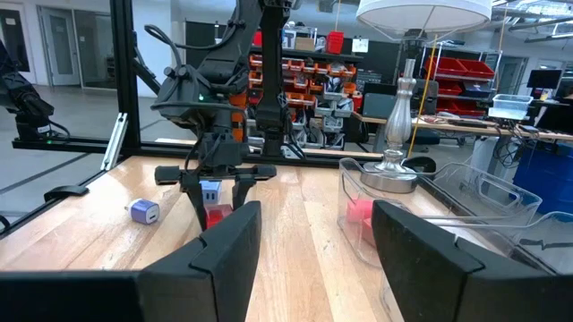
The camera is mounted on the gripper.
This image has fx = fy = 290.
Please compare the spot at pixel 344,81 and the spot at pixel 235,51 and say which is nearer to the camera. The closer one is the spot at pixel 235,51.
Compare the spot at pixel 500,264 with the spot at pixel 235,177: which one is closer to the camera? It looks like the spot at pixel 500,264 is nearer.
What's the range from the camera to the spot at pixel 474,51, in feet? 12.3 feet from the camera.
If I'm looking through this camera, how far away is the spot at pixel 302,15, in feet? Maybe 15.1 feet.
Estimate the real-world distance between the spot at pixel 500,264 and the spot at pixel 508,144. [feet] They're about 10.5 feet apart.
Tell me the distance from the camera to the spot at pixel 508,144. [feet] 8.5 feet or so.
